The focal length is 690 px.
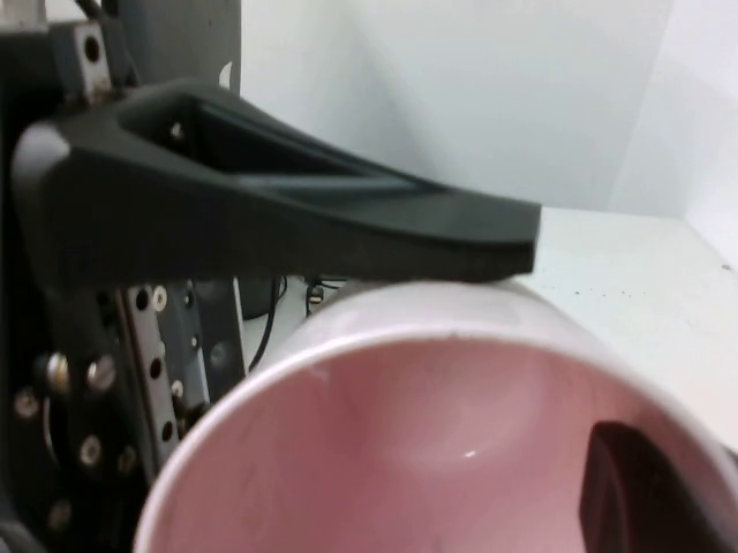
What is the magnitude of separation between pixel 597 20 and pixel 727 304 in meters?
0.48

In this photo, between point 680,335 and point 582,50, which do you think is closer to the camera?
point 680,335

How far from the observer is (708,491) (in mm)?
94

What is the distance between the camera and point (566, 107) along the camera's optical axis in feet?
3.75

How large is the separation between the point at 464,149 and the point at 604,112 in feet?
0.76

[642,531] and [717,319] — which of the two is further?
[717,319]

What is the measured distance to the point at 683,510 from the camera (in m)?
0.09

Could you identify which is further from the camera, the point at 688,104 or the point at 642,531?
the point at 688,104

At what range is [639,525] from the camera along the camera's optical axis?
8.4 cm

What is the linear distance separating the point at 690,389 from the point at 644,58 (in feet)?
2.02

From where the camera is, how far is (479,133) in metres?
1.18

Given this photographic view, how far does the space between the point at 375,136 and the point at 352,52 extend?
14.7 centimetres

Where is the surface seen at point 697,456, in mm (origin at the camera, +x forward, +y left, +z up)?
(100, -48, -25)

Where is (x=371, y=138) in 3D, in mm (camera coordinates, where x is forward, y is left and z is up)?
(1215, -21, 255)

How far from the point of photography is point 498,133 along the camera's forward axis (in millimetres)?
1178

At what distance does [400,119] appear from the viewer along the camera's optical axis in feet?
3.90

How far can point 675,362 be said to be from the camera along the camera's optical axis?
74.4 centimetres
